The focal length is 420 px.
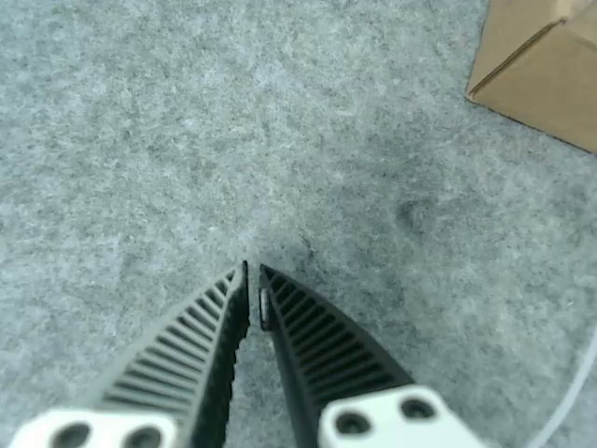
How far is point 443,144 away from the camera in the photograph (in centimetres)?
17.2

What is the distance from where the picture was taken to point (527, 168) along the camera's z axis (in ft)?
0.570

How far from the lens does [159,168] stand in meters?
0.158

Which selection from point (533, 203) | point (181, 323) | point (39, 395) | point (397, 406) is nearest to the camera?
point (397, 406)

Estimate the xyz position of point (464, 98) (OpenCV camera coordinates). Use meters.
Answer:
(0.069, -0.054, 0.178)

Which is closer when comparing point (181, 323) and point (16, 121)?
point (181, 323)

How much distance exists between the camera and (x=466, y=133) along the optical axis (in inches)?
6.87

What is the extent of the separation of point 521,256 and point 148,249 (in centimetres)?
14.2

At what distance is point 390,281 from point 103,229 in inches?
4.20

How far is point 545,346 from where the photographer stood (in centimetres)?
16.0

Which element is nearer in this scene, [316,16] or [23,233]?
[23,233]

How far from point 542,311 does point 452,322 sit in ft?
0.119

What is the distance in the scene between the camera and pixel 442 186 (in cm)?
16.9

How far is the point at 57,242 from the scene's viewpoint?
14.9cm

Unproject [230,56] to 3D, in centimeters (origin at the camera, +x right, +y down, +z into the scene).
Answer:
(-2.8, -6.9, 17.0)

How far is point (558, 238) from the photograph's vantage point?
0.169m

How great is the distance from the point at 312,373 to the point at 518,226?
0.394 ft

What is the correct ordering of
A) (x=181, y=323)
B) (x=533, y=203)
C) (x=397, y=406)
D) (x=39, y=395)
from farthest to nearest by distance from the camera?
(x=533, y=203)
(x=39, y=395)
(x=181, y=323)
(x=397, y=406)

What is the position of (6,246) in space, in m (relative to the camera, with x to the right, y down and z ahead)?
(-0.102, 0.007, 0.147)

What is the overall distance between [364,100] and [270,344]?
103mm

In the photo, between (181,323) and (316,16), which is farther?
(316,16)

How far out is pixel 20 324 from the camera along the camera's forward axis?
0.467 feet

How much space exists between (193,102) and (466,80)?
0.375 feet
